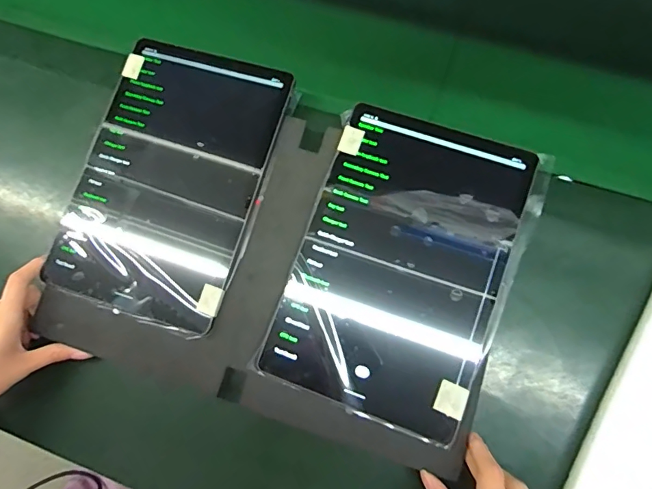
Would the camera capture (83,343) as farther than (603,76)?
No

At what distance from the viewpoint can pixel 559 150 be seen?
1.542ft

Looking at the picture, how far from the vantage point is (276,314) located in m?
0.386

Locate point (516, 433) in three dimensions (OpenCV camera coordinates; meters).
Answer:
(0.159, 0.159, 0.391)

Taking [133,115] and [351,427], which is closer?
[351,427]

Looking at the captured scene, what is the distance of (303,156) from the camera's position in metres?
0.423

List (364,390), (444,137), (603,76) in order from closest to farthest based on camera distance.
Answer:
(364,390) → (444,137) → (603,76)

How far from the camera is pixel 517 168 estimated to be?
401mm

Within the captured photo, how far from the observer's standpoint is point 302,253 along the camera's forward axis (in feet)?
1.298

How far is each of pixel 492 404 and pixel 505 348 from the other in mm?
49

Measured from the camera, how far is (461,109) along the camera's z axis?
0.474 metres

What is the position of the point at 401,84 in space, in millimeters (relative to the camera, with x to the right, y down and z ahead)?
(80, -171, 487)

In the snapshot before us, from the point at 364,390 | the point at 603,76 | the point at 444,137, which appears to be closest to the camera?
the point at 364,390

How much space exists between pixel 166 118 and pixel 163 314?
7.39 inches

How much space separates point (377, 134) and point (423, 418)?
0.807 ft

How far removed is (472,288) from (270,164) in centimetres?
21.2

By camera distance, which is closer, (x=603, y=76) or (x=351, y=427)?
(x=351, y=427)

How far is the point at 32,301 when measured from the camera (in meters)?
0.393

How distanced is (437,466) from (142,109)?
414mm

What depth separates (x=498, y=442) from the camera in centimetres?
39.0

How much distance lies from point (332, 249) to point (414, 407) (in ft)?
0.475

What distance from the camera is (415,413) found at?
1.205 ft

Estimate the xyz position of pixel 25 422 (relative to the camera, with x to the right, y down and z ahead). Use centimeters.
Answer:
(-27.4, 16.1, 39.9)
